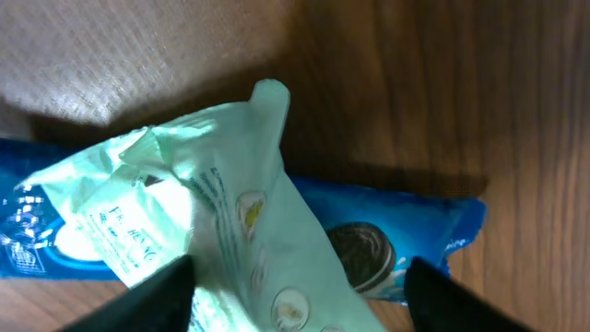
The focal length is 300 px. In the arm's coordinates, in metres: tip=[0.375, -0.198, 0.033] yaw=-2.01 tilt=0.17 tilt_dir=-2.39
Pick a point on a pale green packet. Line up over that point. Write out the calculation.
Pale green packet: at (177, 189)
Spot straight below the gripper: (294, 271)
Error right in the picture ~ -0.031 m
Error up in the picture ~ 0.033 m
Picture right, in the arm's axes = (cos(yaw), sin(yaw)) = (cos(-2.01), sin(-2.01)) = (-0.425, -0.905)
Picture up, in the arm's axes = (-sin(yaw), cos(yaw)) = (0.905, -0.425)
Move = error right * picture right + error up * picture up = -0.031 * (-0.425, -0.905) + 0.033 * (0.905, -0.425) = (0.043, 0.014) m
Target = tip + move = (0.375, -0.198) + (0.043, 0.014) = (0.418, -0.184) m
Length of the move = sqrt(0.043**2 + 0.014**2) = 0.045 m
Already lined up (within 0.02 m)? 0.045 >= 0.02, so no
